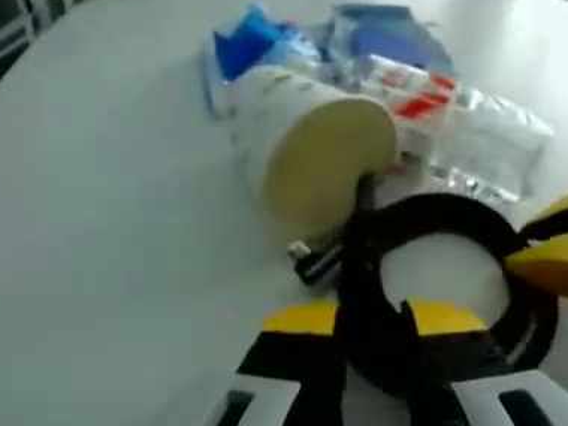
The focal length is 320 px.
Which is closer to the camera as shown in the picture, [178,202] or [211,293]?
[211,293]

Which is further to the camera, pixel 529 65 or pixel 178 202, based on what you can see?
pixel 529 65

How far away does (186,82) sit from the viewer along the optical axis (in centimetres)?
26.4

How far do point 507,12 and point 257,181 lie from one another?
0.713 meters

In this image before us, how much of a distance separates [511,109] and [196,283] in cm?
18.9

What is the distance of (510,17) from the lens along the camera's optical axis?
0.433 meters

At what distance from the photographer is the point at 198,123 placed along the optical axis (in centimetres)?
22.3

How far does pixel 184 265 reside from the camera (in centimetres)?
15.4

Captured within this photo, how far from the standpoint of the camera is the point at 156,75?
10.98 inches

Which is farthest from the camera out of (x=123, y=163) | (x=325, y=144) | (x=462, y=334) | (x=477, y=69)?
(x=477, y=69)

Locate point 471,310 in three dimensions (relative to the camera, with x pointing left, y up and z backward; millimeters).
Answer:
(-83, -49, -124)

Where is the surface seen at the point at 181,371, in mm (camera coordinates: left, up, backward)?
(49, -69, -122)

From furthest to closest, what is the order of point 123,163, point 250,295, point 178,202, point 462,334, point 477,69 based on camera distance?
point 477,69 → point 123,163 → point 178,202 → point 250,295 → point 462,334

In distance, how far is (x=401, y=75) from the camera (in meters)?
0.154

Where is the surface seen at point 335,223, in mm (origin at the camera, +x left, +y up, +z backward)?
(-25, -5, -152)

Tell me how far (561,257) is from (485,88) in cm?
22.0

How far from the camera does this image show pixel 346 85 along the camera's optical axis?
0.547ft

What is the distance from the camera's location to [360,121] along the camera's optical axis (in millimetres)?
122

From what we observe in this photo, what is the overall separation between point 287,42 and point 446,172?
13.9 centimetres

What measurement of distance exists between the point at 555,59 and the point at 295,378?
0.536 m

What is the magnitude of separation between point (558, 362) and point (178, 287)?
0.609 ft

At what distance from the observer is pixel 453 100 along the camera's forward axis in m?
0.139

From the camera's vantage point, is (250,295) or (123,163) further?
(123,163)
